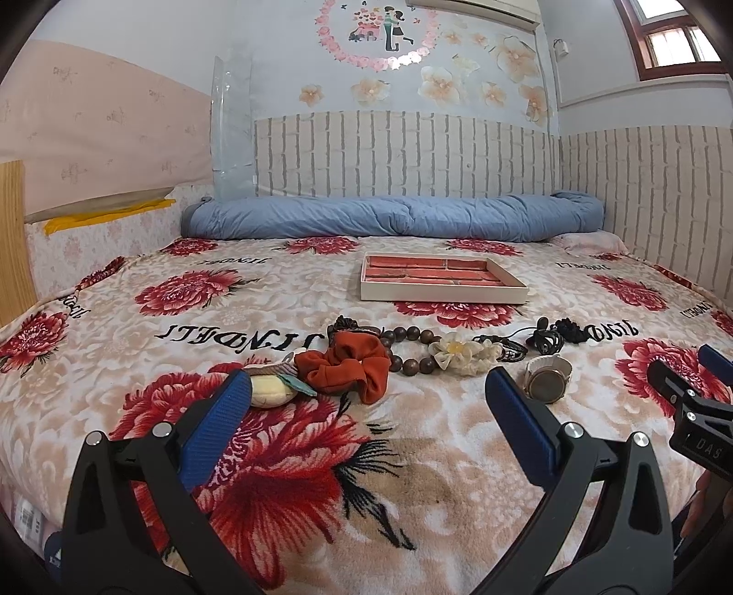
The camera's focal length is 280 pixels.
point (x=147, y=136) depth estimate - 73 cm.
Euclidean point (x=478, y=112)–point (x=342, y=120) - 77 cm.
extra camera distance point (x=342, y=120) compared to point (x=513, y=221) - 25 cm.
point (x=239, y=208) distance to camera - 109 cm.
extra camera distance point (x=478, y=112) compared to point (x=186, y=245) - 28 cm.
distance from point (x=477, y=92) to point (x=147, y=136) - 165 cm.
